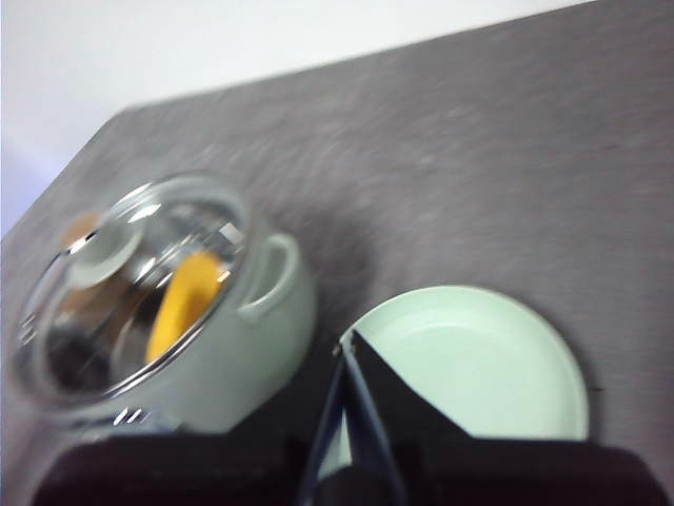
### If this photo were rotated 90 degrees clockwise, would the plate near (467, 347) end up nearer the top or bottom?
bottom

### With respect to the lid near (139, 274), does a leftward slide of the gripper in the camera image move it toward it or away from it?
toward it

